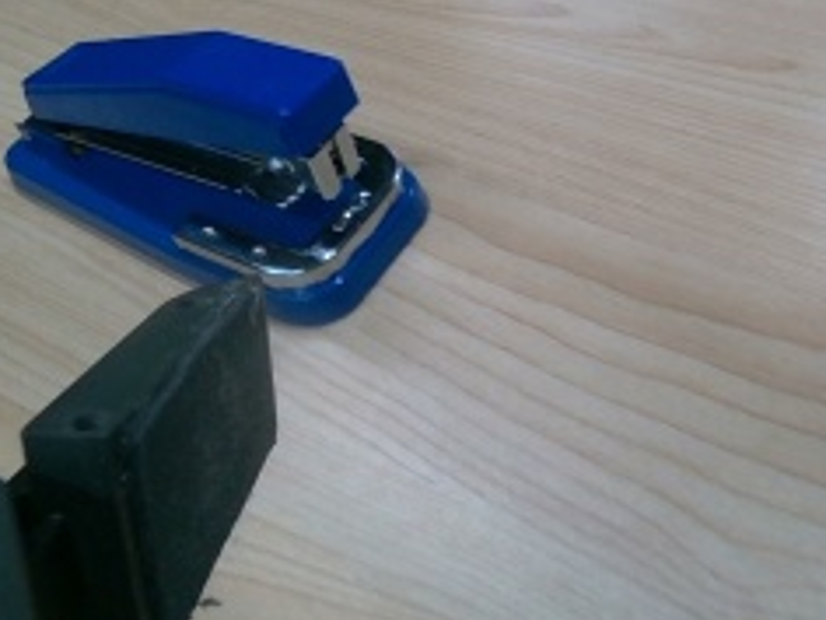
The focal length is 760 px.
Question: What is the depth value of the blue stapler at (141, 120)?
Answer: Roughly 19.6 cm

